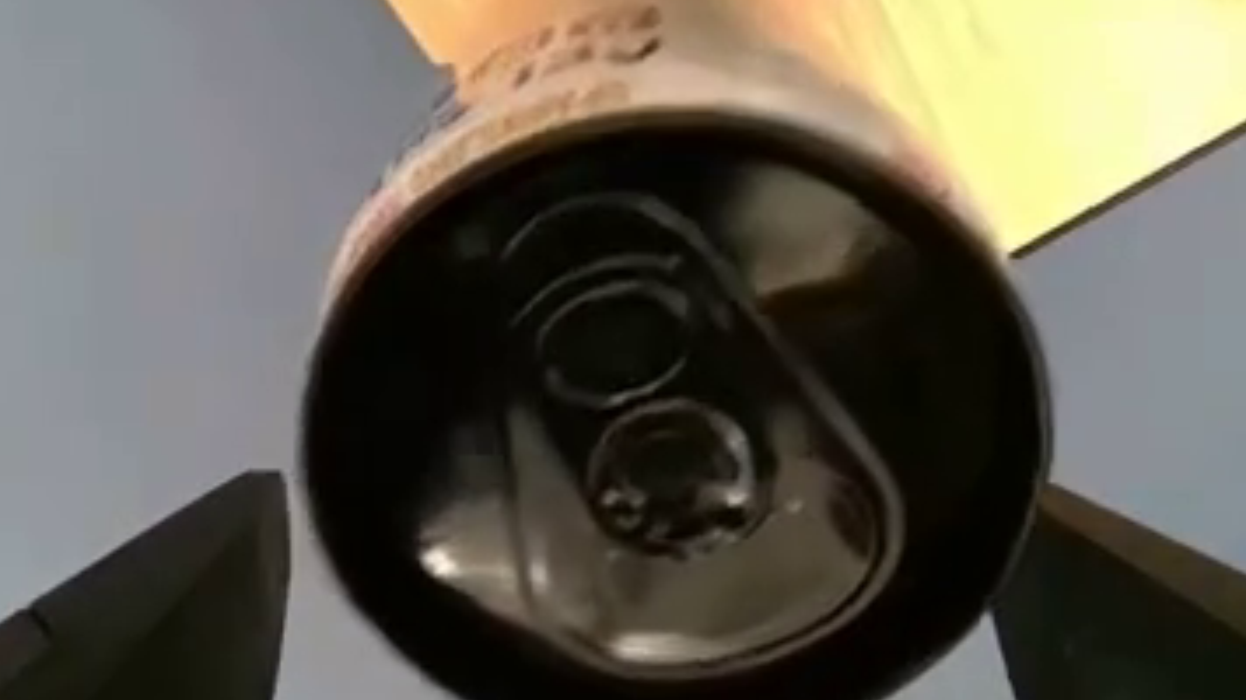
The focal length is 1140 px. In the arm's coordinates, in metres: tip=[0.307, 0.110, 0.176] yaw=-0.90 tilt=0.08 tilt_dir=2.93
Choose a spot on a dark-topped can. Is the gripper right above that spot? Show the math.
Dark-topped can: at (677, 428)
Spot straight below the gripper: (659, 529)
Offset right in the picture ~ 0.000 m
Offset up in the picture ~ 0.019 m
Picture right, in the arm's axes = (cos(yaw), sin(yaw)) = (cos(-0.90), sin(-0.90)) = (0.622, -0.783)
Picture up, in the arm's axes = (-sin(yaw), cos(yaw)) = (0.783, 0.622)
Move = offset right * picture right + offset up * picture up = 0.000 * (0.622, -0.783) + 0.019 * (0.783, 0.622) = (0.015, 0.012) m
Goal = tip + move = (0.307, 0.110) + (0.015, 0.012) = (0.322, 0.122) m
Length of the move = sqrt(0.015**2 + 0.012**2) = 0.019 m
Lined up (within 0.02 m)? 0.019 < 0.02, so yes
